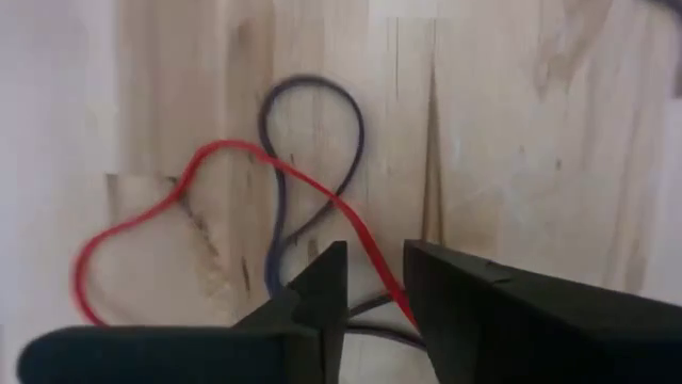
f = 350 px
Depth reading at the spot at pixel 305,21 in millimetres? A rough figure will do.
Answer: 107
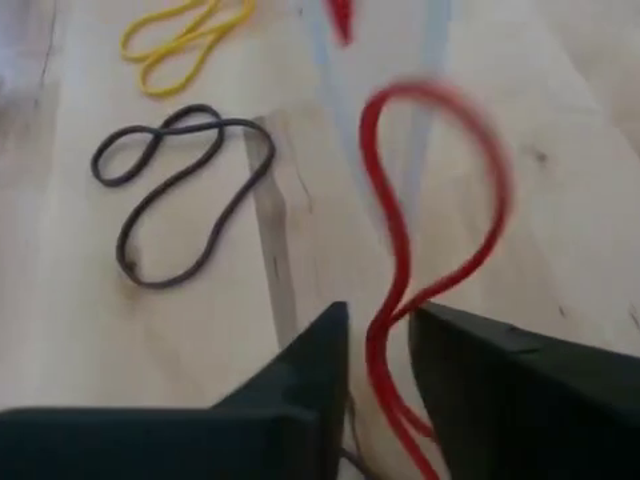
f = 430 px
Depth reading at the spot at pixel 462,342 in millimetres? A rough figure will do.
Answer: 79
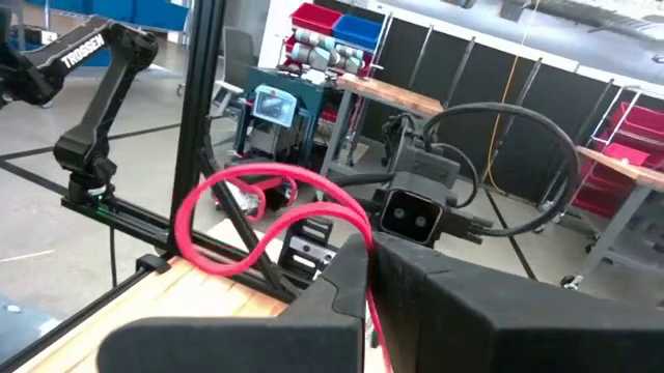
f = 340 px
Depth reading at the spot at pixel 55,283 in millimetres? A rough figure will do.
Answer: 1358
